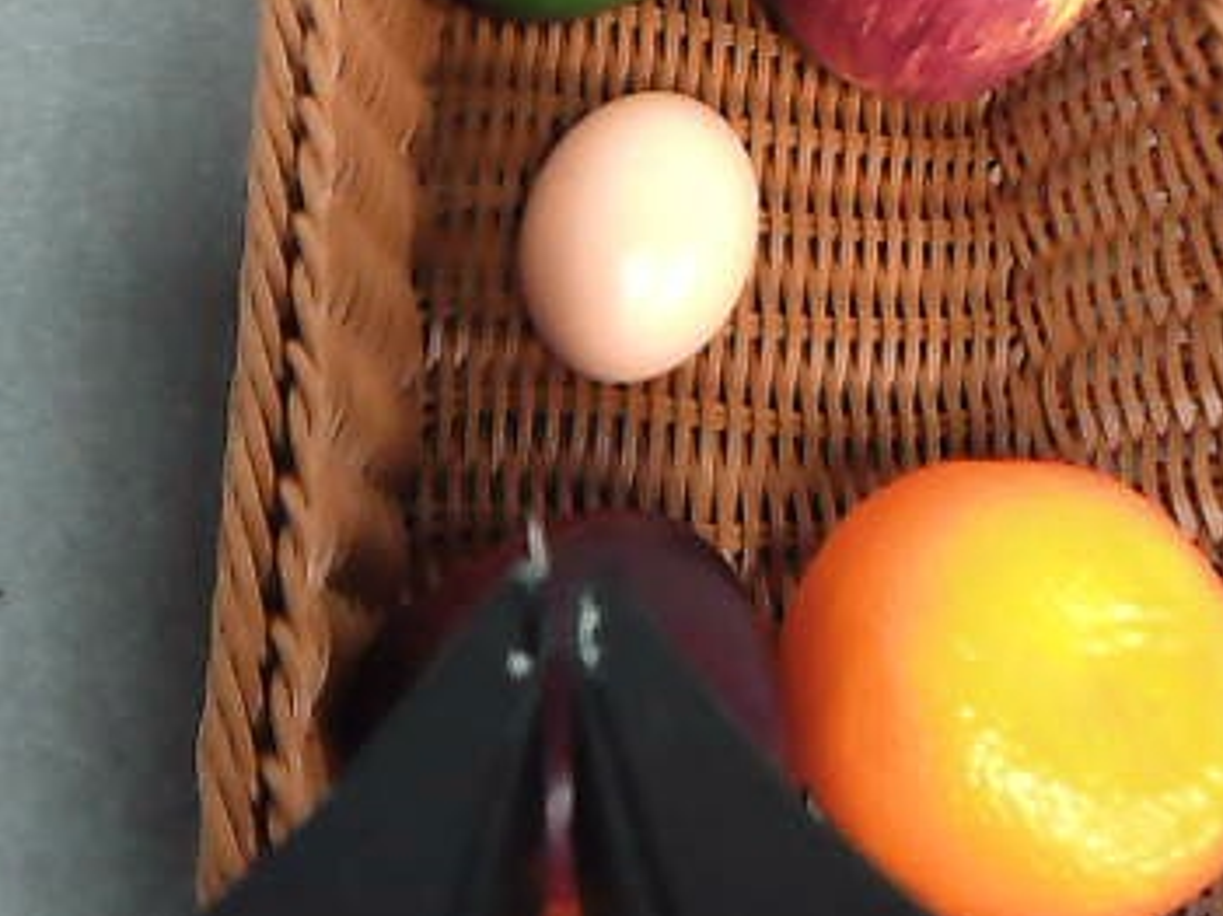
Operator: What width must the gripper clear to close on the egg located at x=641, y=222? Measure in cm.
Robot: A gripper closing on the egg located at x=641, y=222 needs an opening of about 4.4 centimeters.
Operator: hey which is further back, the egg located at x=641, y=222 or the brown woven wicker basket located at x=1067, y=267
Robot: Checking the egg located at x=641, y=222 against the brown woven wicker basket located at x=1067, y=267, the farther from the camera turns out to be the brown woven wicker basket.
